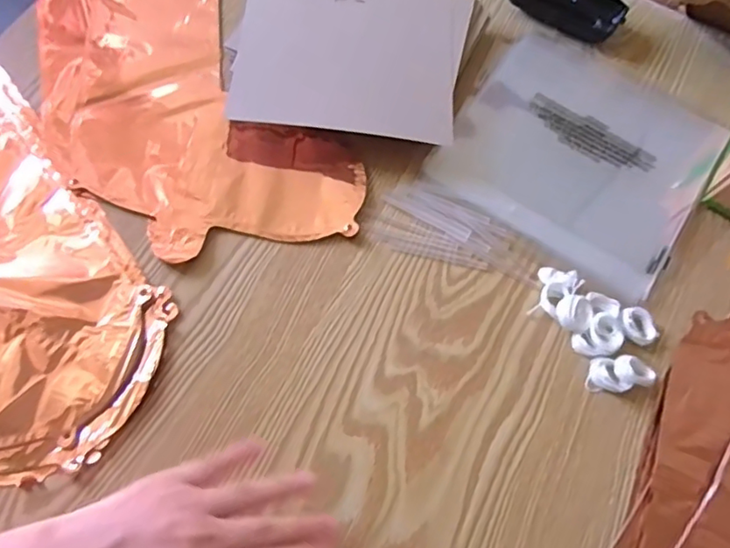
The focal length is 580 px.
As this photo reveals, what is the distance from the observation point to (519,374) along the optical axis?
0.456 m

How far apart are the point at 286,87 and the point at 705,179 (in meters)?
0.377

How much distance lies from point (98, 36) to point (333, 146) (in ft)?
0.842

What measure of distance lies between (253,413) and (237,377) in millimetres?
29

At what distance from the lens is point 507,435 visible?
0.434 m

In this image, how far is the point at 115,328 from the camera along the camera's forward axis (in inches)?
15.81

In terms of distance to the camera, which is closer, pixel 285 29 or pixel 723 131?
pixel 285 29

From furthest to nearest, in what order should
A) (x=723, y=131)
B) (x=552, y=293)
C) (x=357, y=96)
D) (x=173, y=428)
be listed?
(x=723, y=131) → (x=357, y=96) → (x=552, y=293) → (x=173, y=428)

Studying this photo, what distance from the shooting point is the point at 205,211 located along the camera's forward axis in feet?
1.501

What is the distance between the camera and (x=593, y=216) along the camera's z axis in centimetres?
52.2

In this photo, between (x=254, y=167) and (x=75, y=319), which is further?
(x=254, y=167)

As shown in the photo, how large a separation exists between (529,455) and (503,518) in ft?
0.156

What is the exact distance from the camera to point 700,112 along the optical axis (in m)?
0.600

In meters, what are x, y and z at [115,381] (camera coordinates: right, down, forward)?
(-0.180, 0.077, 0.390)

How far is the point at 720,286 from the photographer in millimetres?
509

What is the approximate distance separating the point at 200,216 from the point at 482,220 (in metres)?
0.233

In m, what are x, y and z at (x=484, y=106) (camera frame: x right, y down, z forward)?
(0.103, -0.152, 0.544)

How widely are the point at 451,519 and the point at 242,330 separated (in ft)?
0.636

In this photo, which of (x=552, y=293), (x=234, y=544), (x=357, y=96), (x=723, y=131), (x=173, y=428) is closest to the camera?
(x=234, y=544)

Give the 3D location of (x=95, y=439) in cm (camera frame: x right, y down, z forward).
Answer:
(-18.7, 11.4, 37.4)

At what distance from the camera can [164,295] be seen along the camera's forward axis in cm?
42.4

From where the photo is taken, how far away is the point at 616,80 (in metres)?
0.601

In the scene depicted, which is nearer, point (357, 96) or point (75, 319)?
point (75, 319)
